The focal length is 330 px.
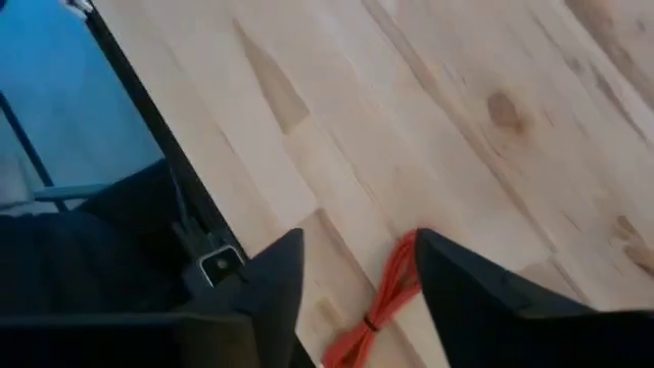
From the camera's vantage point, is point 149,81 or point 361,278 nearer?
point 361,278

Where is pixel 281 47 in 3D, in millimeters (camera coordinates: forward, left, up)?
(283, 44, 117)

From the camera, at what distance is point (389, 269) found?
0.260 meters

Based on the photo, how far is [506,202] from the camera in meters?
0.238

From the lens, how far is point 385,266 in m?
0.274

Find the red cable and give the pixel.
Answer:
(382, 299)

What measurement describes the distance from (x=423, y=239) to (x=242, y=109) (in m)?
0.244

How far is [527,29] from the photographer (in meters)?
0.219

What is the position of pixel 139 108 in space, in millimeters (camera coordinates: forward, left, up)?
(348, 205, 79)

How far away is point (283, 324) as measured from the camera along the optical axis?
77 millimetres

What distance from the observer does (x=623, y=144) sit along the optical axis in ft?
0.687

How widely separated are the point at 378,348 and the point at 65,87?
5.860ft

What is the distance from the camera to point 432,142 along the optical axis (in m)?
0.250

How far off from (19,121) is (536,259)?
218.5 cm

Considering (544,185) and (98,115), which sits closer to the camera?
(544,185)

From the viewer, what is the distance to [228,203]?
12.70 inches

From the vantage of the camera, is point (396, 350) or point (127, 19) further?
point (127, 19)

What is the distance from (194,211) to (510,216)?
27.8 centimetres
